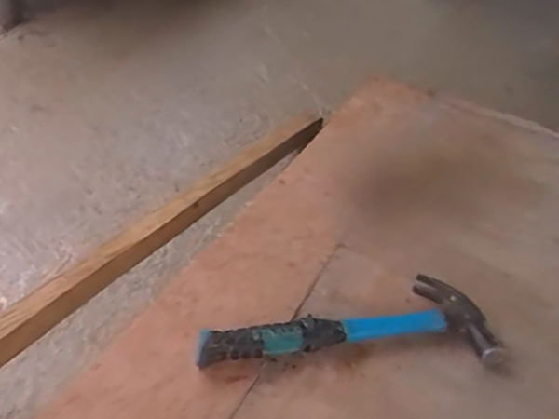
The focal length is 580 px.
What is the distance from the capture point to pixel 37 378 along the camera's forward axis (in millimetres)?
788

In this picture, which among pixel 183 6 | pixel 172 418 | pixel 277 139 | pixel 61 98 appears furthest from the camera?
pixel 183 6

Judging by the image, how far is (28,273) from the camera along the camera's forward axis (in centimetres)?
90.7

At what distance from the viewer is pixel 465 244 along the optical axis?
844 mm

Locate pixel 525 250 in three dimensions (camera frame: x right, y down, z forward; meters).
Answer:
(0.351, 0.059, 0.825)

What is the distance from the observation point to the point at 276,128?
3.883ft

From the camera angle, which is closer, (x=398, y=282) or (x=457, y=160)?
(x=398, y=282)

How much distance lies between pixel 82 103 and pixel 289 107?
0.45 meters

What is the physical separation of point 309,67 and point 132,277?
682 millimetres

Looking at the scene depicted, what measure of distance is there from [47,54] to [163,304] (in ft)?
3.47

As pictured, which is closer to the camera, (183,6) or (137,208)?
(137,208)

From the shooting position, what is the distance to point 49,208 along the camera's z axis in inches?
39.81

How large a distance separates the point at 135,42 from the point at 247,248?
3.424 feet

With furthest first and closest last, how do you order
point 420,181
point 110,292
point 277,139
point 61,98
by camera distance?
point 61,98 → point 277,139 → point 420,181 → point 110,292

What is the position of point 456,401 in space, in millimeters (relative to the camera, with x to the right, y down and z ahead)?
(177, 193, 581)

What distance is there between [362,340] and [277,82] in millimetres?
861

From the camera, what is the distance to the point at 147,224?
75.3cm

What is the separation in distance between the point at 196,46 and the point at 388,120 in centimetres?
66.0

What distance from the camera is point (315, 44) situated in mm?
1348

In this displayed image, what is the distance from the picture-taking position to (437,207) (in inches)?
37.32

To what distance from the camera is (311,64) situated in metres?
1.34

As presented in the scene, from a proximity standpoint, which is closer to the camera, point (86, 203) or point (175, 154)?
point (86, 203)

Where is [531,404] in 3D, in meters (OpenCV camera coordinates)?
(0.253, 0.196, 0.581)
